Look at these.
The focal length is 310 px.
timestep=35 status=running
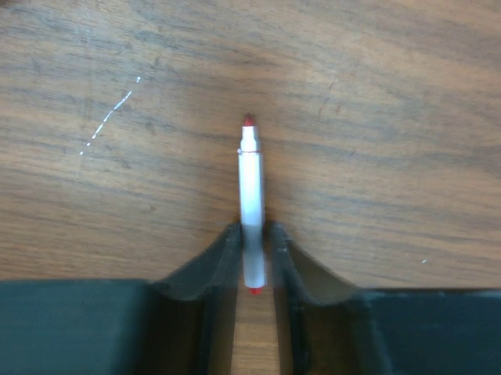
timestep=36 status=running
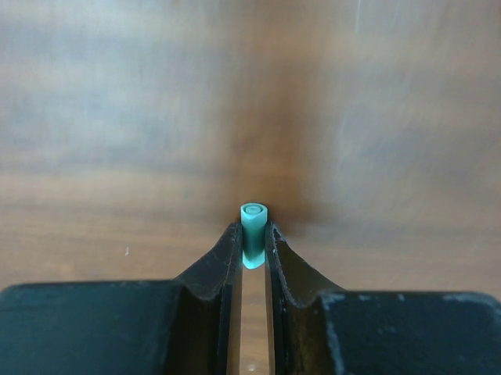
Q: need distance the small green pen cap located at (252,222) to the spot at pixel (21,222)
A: 12.5 cm
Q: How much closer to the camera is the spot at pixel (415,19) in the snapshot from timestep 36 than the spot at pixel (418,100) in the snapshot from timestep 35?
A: 3.1 cm
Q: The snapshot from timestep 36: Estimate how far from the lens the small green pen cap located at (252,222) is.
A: 13.7 cm
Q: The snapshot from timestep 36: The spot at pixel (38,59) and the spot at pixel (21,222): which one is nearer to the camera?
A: the spot at pixel (38,59)
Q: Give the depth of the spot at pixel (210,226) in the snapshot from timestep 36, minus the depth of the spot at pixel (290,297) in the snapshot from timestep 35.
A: 8.9 cm
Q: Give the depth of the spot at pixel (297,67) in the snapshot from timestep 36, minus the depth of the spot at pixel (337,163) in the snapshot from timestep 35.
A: -2.8 cm
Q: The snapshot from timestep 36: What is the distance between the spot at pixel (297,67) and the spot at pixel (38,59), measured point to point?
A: 10.1 cm
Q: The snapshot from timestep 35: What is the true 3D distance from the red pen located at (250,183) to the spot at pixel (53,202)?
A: 9.5 cm
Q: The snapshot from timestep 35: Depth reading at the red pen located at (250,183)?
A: 13.8 cm
